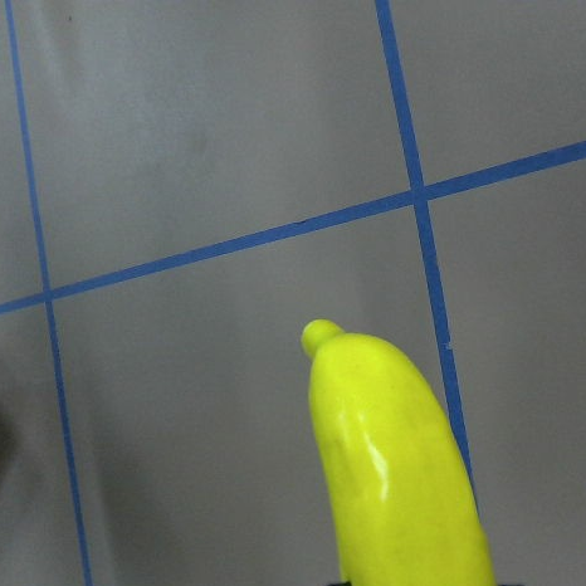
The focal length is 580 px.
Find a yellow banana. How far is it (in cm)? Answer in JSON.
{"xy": [410, 537], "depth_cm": 14.0}
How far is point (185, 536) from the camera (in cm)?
50.1
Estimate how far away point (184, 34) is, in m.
0.480
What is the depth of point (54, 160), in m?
0.559
